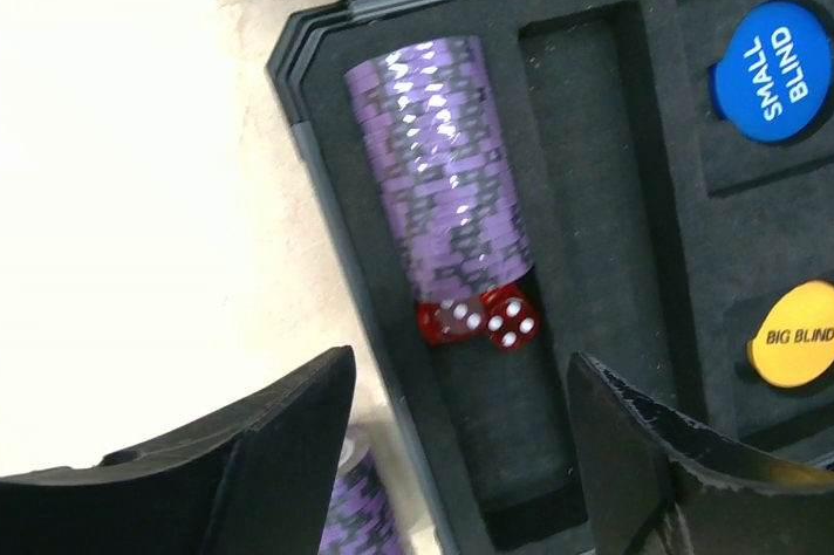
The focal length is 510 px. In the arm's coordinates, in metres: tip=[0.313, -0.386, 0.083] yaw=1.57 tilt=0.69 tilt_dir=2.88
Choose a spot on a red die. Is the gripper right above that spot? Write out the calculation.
Red die: at (511, 320)
Spot straight below the gripper: (451, 341)
Offset right in the image ≈ 0.020 m
Offset up in the image ≈ 0.005 m
Image right, in the arm's axes = (cos(yaw), sin(yaw)) = (cos(1.57), sin(1.57)) = (0.001, 1.000)
Image up, in the arm's axes = (-sin(yaw), cos(yaw)) = (-1.000, 0.001)
Move = offset right × image right + offset up × image up = 0.020 × (0.001, 1.000) + 0.005 × (-1.000, 0.001) = (-0.005, 0.020) m
Goal = tip + move = (0.313, -0.386) + (-0.005, 0.020) = (0.308, -0.366) m
Distance to move = √((-0.005)² + 0.020²) = 0.021 m
Lined up (within 0.02 m)? 0.021 ≥ 0.02, so no
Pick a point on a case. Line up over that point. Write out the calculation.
Case: at (688, 218)
Spot straight below the gripper: (451, 341)
Offset right in the image ≈ 0.079 m
Offset up in the image ≈ 0.040 m
Image right, in the arm's axes = (cos(yaw), sin(yaw)) = (cos(1.57), sin(1.57)) = (0.001, 1.000)
Image up, in the arm's axes = (-sin(yaw), cos(yaw)) = (-1.000, 0.001)
Move = offset right × image right + offset up × image up = 0.079 × (0.001, 1.000) + 0.040 × (-1.000, 0.001) = (-0.040, 0.079) m
Goal = tip + move = (0.313, -0.386) + (-0.040, 0.079) = (0.273, -0.307) m
Distance to move = √((-0.040)² + 0.079²) = 0.089 m
Lined up before the move (within 0.02 m)? 0.089 ≥ 0.02, so no
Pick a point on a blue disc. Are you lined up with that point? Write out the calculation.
Blue disc: at (770, 75)
Spot straight below the gripper: (451, 341)
Offset right in the image ≈ 0.119 m
Offset up in the image ≈ 0.091 m
Image right, in the arm's axes = (cos(yaw), sin(yaw)) = (cos(1.57), sin(1.57)) = (0.001, 1.000)
Image up, in the arm's axes = (-sin(yaw), cos(yaw)) = (-1.000, 0.001)
Move = offset right × image right + offset up × image up = 0.119 × (0.001, 1.000) + 0.091 × (-1.000, 0.001) = (-0.091, 0.119) m
Goal = tip + move = (0.313, -0.386) + (-0.091, 0.119) = (0.222, -0.267) m
Distance to move = √((-0.091)² + 0.119²) = 0.150 m
Lined up (within 0.02 m)? 0.150 ≥ 0.02, so no
